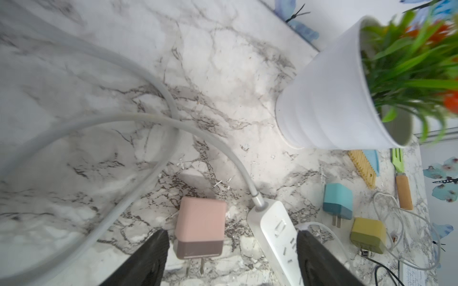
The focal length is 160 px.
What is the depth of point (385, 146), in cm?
15.0
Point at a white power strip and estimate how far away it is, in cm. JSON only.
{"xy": [275, 235], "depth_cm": 18.0}
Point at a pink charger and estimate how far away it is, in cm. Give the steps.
Position in the image: (200, 225)
Edges: (175, 227), (224, 230)
Size in pixels = √((224 - 175)² + (230 - 227)²) = 49 px
Real size ≈ 4.4 cm
Distance from the camera = focal length · real size / size in pixels = 160 · 4.4 / 49 = 14.4 cm
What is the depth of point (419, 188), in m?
0.525
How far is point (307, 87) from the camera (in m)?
0.180
